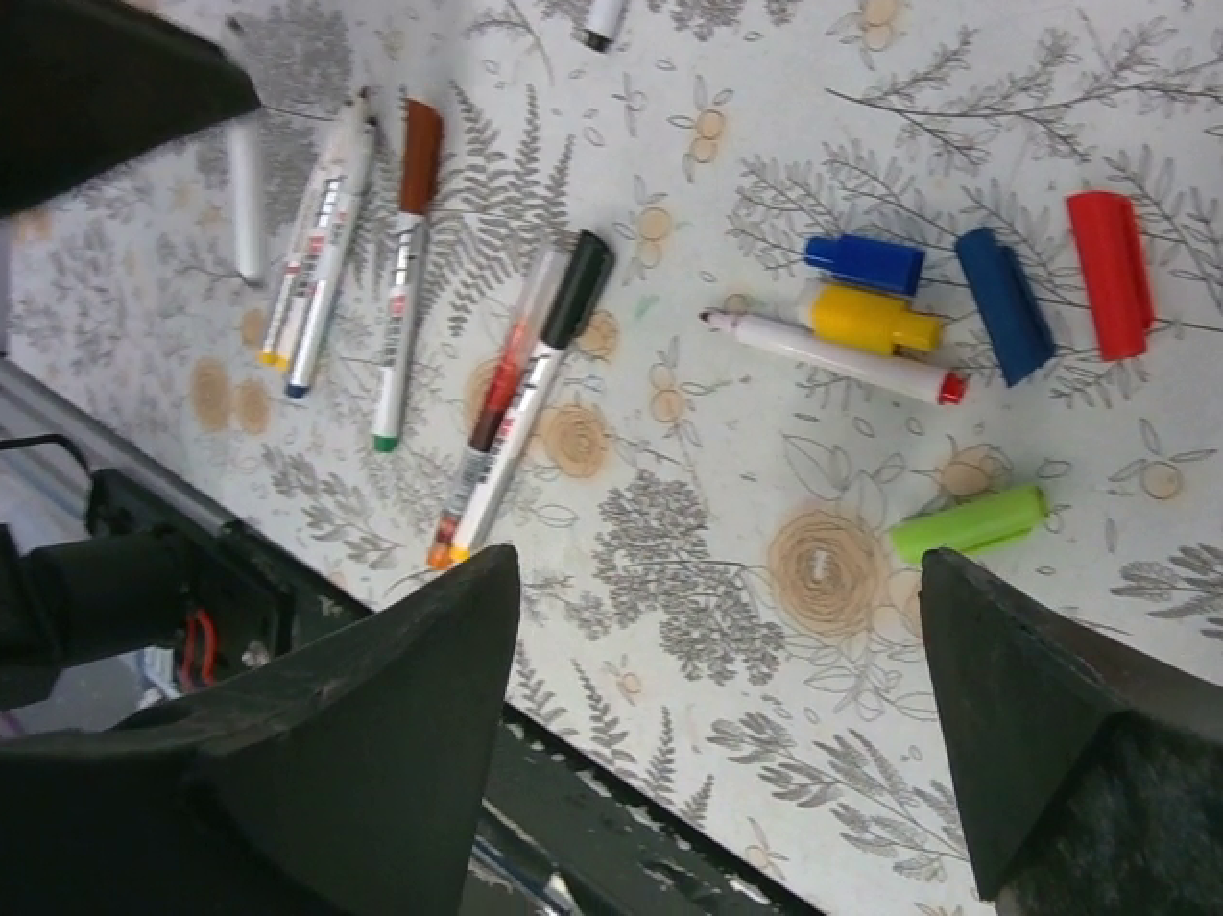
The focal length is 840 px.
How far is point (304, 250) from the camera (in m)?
0.36
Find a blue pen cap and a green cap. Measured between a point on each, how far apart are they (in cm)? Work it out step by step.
Blue pen cap: pixel (1001, 290), depth ≈ 21.4 cm
Green cap: pixel (983, 523), depth ≈ 22.1 cm
Difference across the image ≈ 6.0 cm
Depth difference = 22.1 - 21.4 = 0.7 cm
Distance = sqrt(difference across the image^2 + depth difference^2) = sqrt(6.0^2 + 0.7^2) = 6.0 cm
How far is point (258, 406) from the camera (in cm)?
41.2
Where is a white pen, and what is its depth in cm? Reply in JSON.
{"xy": [905, 377], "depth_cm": 23.1}
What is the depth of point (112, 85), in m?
0.22
